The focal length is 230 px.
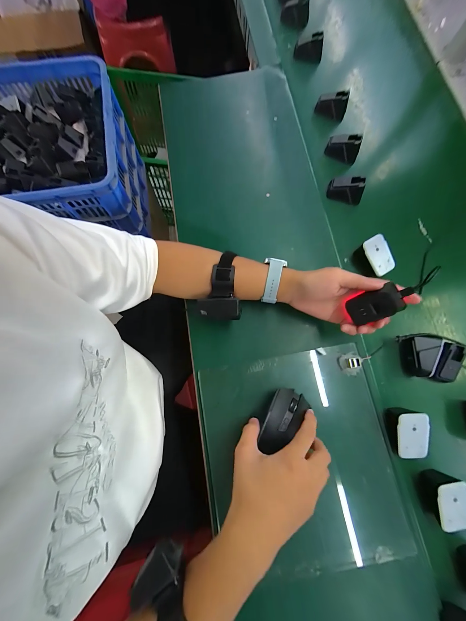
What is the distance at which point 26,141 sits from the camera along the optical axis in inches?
23.44

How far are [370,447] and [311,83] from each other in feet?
2.995

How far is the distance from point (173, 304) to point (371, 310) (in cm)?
40.9

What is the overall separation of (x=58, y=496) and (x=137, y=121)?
5.131 ft

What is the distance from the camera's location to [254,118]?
21.93 inches

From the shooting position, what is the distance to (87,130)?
63.0 centimetres

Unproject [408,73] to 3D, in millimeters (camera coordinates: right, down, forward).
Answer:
(687, -928, 897)

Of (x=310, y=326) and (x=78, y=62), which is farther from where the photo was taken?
(x=78, y=62)

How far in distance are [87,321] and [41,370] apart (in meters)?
0.080

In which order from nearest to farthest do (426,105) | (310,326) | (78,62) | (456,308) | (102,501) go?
1. (102,501)
2. (310,326)
3. (78,62)
4. (426,105)
5. (456,308)

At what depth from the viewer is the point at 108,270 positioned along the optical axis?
0.286 metres

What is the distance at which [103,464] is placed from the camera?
0.297 meters

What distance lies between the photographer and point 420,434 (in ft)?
1.120

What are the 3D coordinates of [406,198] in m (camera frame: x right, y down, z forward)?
(0.648, -0.421, 0.859)

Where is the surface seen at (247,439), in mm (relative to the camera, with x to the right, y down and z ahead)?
(19, 172, 306)

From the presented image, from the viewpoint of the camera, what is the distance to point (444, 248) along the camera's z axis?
81.1 centimetres

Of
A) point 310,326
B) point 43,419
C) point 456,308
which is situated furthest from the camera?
point 456,308

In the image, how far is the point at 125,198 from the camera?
2.006 ft

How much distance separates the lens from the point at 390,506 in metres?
0.331

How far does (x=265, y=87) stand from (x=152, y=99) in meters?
0.897

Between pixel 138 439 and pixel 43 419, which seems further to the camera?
pixel 138 439

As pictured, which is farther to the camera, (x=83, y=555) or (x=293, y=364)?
(x=293, y=364)

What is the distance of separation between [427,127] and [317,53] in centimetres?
41.2
